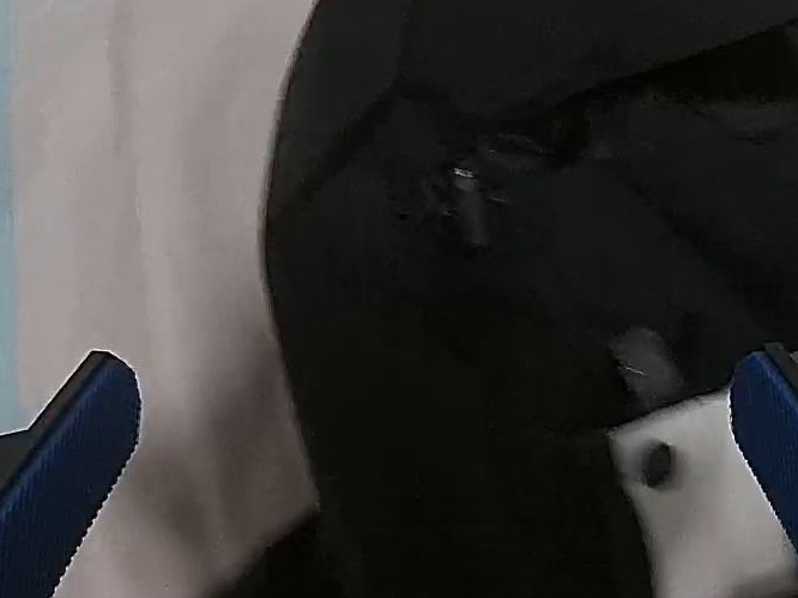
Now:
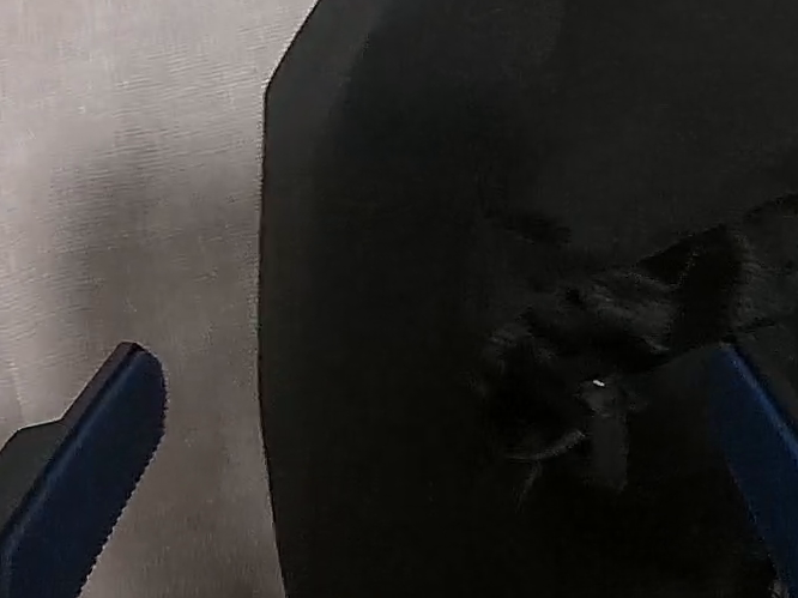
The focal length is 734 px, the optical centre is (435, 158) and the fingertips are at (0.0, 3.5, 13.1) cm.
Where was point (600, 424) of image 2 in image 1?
[468, 197]
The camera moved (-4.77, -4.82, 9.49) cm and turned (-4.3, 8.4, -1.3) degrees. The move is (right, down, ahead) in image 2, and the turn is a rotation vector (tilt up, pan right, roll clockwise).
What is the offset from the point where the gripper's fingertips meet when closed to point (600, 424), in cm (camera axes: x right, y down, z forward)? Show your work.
In image 1: (468, 197)
Lens distortion: large, but it has little effect on this depth
With the camera's turn undone = (468, 197) rotated by (4.3, -8.4, 1.3) degrees = (360, 141)
Parallax in y = 141 - 424 = -283 px
Pixels from centre = 141 - 158 = -17 px
Depth = (focal length * move down - pixels from centre * move ahead) / parallax = (734 * (-4.82) - (-17) * 9.49) / (-283) = (-3537.88 - (-161.33)) / (-283) = -3376.55 / (-283) = 11.9 cm
Right of the camera ≈ 2.9 cm
Down from the camera ≈ 4.6 cm
From the fingertips = (right, down, depth) - fingertips = (2.9, 4.6, 11.9) - (0.0, 3.5, 13.1) = (2.9, 1.1, -1.2) cm
Is that point where the fingertips would close? maybe
